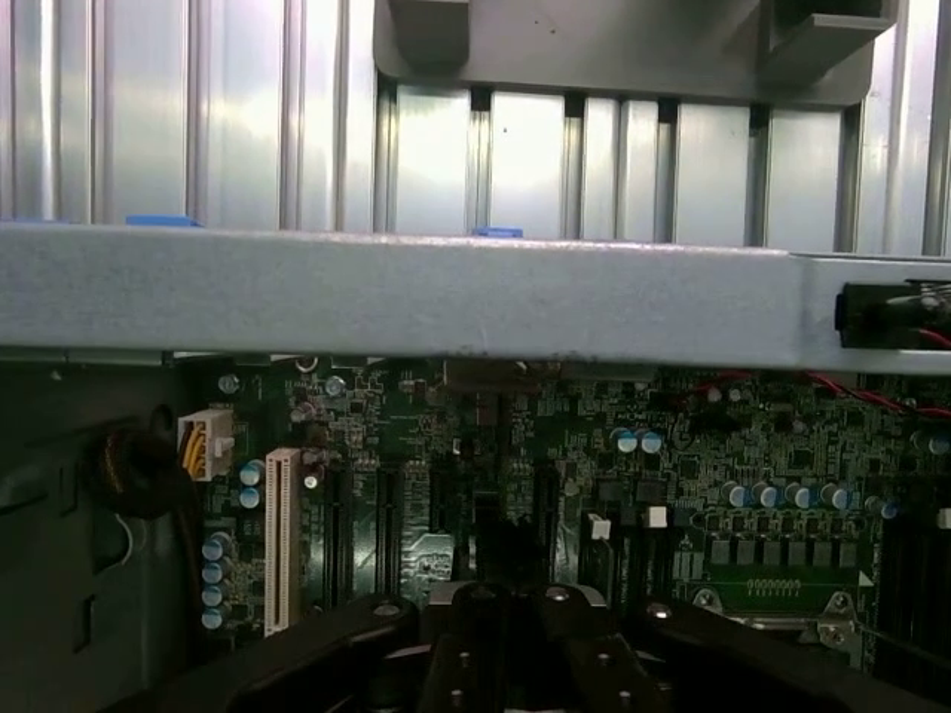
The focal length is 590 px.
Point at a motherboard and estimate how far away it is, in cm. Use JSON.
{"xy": [740, 493], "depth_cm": 22.5}
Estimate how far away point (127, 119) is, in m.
0.243
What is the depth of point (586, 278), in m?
0.080
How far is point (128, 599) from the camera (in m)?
0.194
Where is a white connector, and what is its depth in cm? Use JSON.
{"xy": [213, 424], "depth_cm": 20.9}
